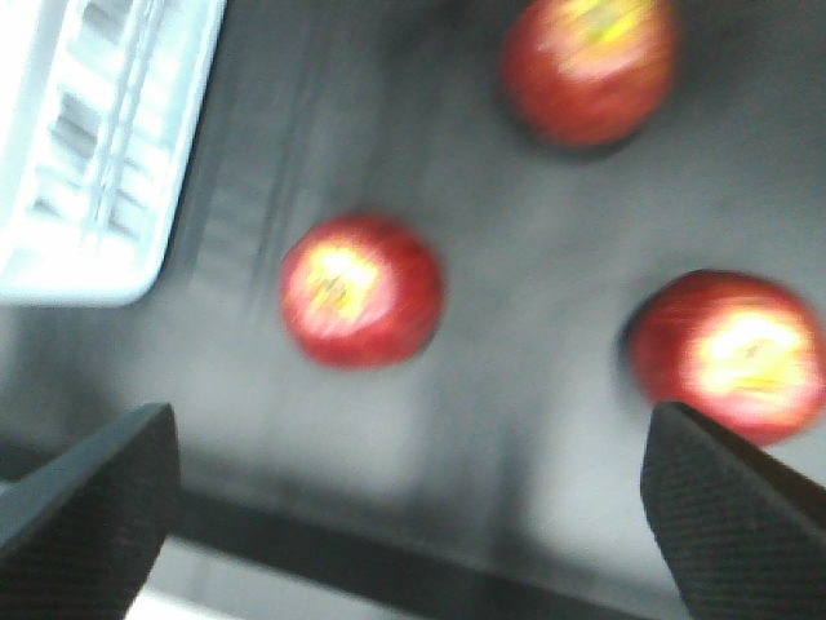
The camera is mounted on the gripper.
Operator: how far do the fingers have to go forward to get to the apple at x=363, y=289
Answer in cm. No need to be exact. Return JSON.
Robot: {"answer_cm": 13}
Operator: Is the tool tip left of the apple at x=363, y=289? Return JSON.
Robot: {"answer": false}
